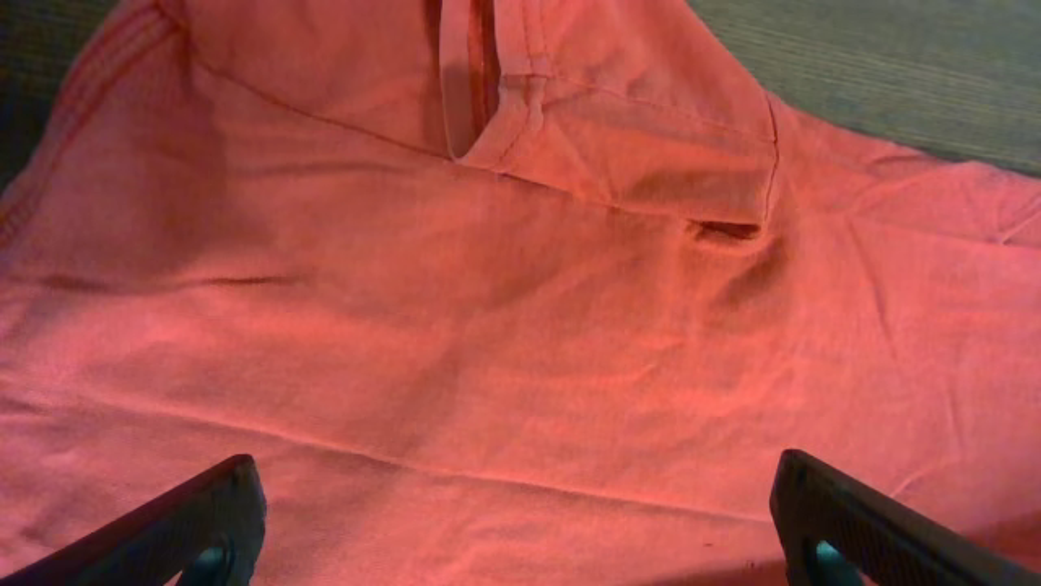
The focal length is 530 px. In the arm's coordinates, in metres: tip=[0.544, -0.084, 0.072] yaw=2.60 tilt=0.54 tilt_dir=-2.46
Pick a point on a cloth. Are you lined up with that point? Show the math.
Cloth: pixel (443, 251)
Going straight down, the gripper lands at: (468, 408)
Gap right in the picture: about -0.009 m
Gap up in the picture: about 0.050 m
Picture right, in the arm's axes = (cos(yaw), sin(yaw)) = (cos(2.60), sin(2.60)) = (-0.857, 0.516)
Picture up, in the arm's axes = (-sin(yaw), cos(yaw)) = (-0.516, -0.857)
Move = gap right * picture right + gap up * picture up = -0.009 * (-0.857, 0.516) + 0.050 * (-0.516, -0.857) = (-0.018, -0.047) m
New position = tip + move = (0.544, -0.084) + (-0.018, -0.047) = (0.526, -0.131) m
Length of the move = sqrt((-0.018)^2 + (-0.047)^2) = 0.050 m
Lined up (within 0.02 m)? 0.050 >= 0.02, so no
